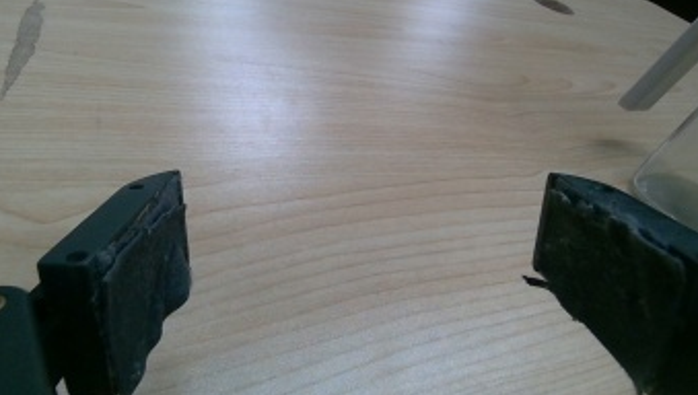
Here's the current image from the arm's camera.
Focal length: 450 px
Query: how far between pixel <351, 165> and pixel <278, 282>
I need it in mm. Number only.
Result: 72
Query: Please tell me the depth of pixel <161, 5> as seen from the camera. I need it in mm. Number only.
Result: 251
Query: For this image, determine the depth of the pale bar. I need it in mm. Number only.
Result: 238
